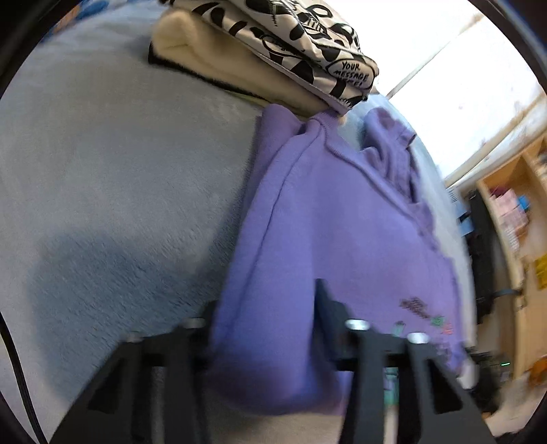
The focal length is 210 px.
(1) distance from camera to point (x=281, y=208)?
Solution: Around 12.1 cm
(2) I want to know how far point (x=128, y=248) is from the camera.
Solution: Around 8.7 cm
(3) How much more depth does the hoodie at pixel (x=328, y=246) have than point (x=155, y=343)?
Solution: Around 8.5 cm
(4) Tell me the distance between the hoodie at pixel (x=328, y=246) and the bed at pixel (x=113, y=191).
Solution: Around 14.6 cm
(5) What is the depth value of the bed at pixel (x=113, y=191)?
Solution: Around 9.1 cm
